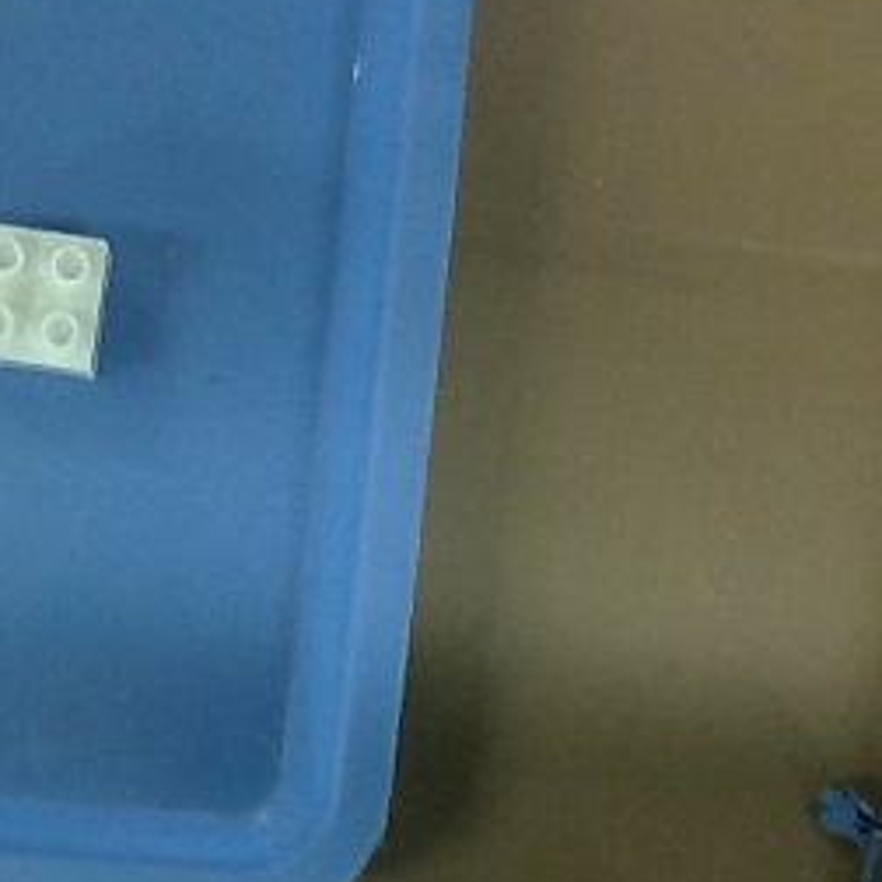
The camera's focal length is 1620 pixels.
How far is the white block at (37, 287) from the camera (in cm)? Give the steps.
True span ≈ 3.2 cm
Opposite edges: (26, 365), (45, 233)
Span in the image = √((45 − 26)² + (365 − 233)²) = 133 px
Depth = focal length × true span / span in the image = 1620 × 3.2 / 133 = 39.0 cm
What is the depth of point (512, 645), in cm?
42.5
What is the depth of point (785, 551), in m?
0.43
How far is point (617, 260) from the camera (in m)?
0.42
